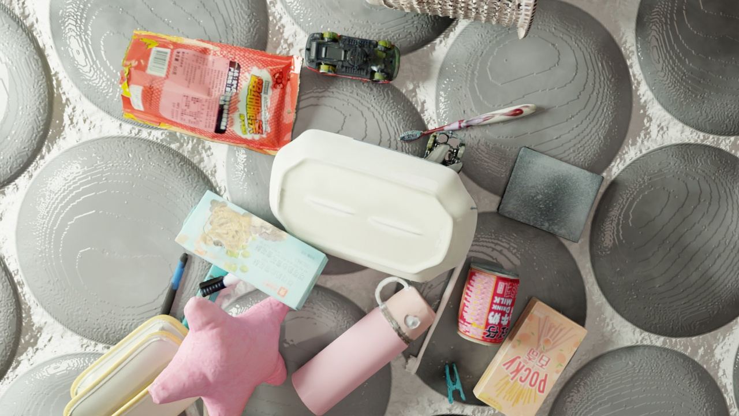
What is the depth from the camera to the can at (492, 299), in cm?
69.0
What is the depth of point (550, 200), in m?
0.700
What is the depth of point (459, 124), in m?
0.686
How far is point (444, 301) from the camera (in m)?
0.706
